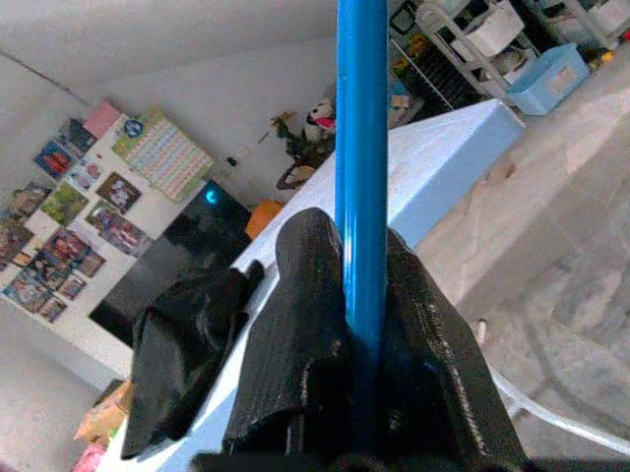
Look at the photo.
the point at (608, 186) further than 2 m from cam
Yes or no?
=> No.
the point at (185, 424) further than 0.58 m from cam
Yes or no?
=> No.
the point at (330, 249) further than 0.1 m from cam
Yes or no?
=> No.
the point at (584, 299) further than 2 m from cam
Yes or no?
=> No.
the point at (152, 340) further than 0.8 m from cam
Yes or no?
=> No.
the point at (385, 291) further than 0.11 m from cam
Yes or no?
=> No.
